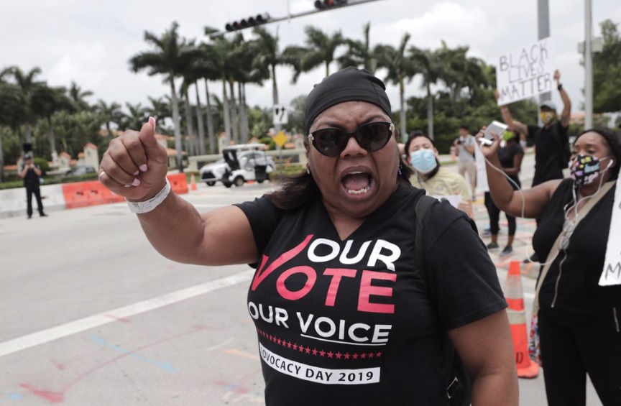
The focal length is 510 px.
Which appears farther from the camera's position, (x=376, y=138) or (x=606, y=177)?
(x=606, y=177)

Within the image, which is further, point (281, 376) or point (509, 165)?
point (509, 165)

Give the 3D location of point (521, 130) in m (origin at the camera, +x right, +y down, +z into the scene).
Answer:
(2.60, -0.90, 6.31)

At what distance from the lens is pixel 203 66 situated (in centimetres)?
4016

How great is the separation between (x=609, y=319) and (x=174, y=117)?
40.0 m

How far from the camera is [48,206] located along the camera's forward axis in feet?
51.6

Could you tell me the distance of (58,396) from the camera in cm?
363

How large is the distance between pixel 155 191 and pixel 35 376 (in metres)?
3.24

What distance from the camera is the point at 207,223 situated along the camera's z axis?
70.6 inches

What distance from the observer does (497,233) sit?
7598 millimetres

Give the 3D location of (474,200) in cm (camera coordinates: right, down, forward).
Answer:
(416, -5, 1298)

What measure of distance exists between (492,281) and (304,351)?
58cm

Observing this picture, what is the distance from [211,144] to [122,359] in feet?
153

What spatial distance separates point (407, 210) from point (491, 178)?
1840mm

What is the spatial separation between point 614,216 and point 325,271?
184 centimetres

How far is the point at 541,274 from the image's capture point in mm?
2836

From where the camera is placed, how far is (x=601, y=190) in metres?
2.75

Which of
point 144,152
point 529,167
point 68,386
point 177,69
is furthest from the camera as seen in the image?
point 177,69

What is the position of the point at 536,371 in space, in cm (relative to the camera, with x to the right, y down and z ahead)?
(167, 125, 378)

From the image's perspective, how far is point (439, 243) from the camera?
1446 millimetres

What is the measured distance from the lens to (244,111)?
43969 millimetres

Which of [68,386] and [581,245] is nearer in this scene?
[581,245]

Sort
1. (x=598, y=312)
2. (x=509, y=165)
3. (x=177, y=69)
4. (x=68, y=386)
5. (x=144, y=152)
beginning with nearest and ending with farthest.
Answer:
(x=144, y=152), (x=598, y=312), (x=68, y=386), (x=509, y=165), (x=177, y=69)
